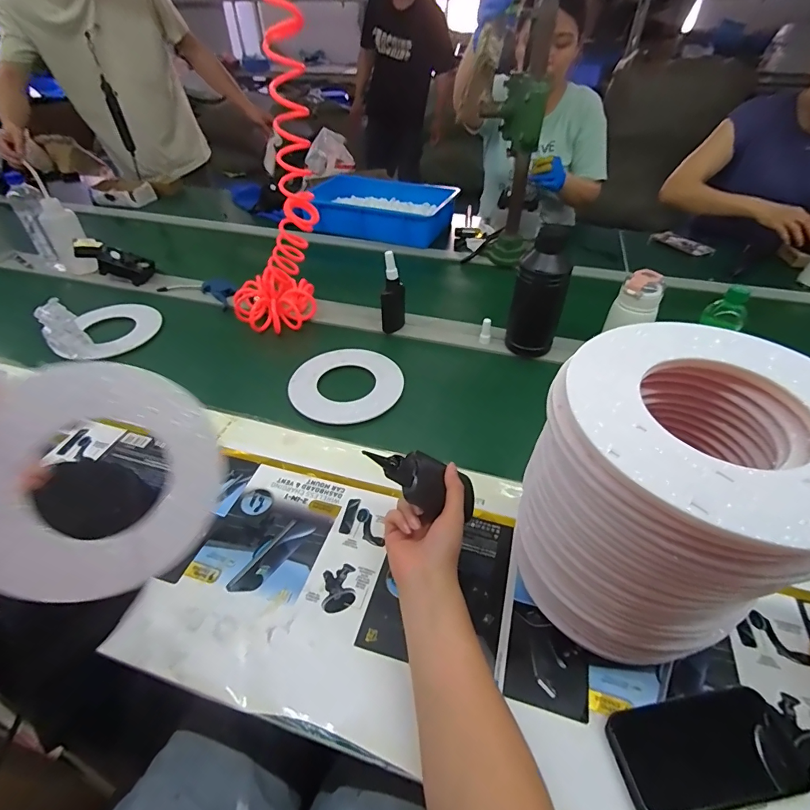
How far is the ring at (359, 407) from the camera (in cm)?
73.6
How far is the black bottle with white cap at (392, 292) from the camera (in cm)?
81.8
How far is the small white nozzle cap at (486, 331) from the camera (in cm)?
81.4
